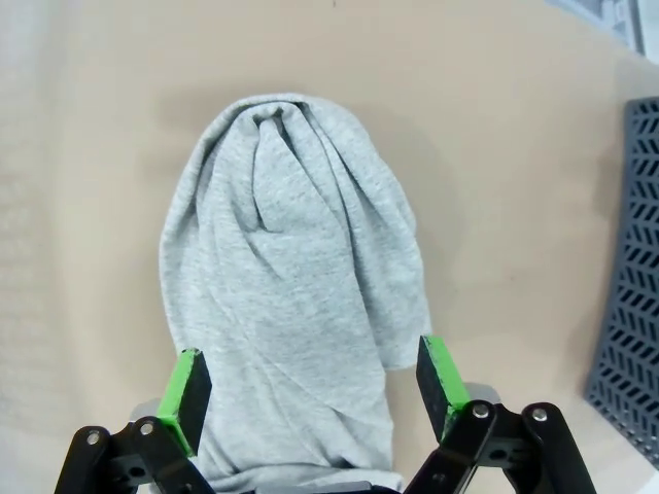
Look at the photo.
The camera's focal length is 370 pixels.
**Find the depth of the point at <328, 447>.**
Close to 19.6cm.

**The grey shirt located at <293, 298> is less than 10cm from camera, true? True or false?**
False

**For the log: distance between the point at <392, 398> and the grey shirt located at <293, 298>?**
They're about 12.5cm apart.

